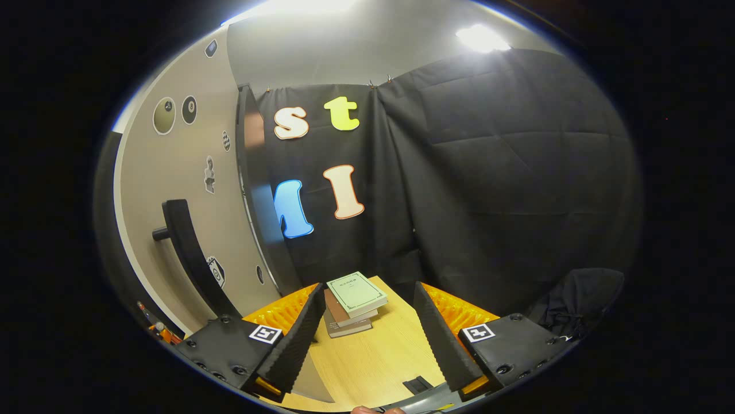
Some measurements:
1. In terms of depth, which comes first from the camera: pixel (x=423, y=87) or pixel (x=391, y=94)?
Pixel (x=423, y=87) is closer.
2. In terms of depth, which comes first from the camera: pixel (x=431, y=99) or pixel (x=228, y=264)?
Pixel (x=228, y=264) is closer.
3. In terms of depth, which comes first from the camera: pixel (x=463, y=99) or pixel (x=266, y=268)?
Pixel (x=266, y=268) is closer.
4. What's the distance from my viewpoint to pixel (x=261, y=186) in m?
The depth is 0.469 meters.
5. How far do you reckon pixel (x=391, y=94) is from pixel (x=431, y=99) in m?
approx 0.315 meters
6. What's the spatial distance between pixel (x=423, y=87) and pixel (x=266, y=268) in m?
approx 1.121 meters
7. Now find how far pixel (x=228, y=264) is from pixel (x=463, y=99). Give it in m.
Approximately 1.013 meters.
